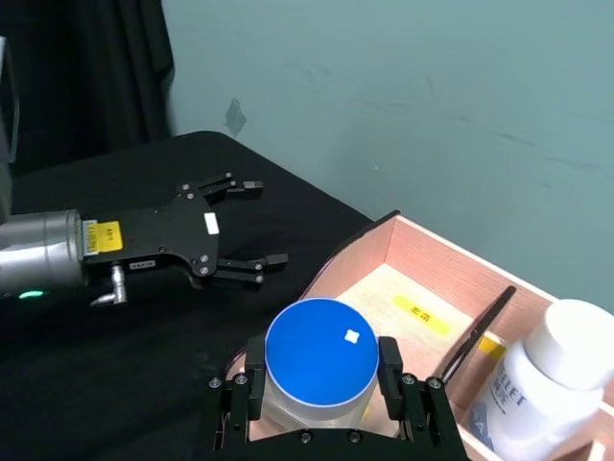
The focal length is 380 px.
The depth at the point at (588, 236) is 372mm.
The distance between the lens and the point at (336, 258) is 287mm.
The distance from the camera to the point at (186, 341) minus the distance to the point at (515, 412) comes out to 181mm.
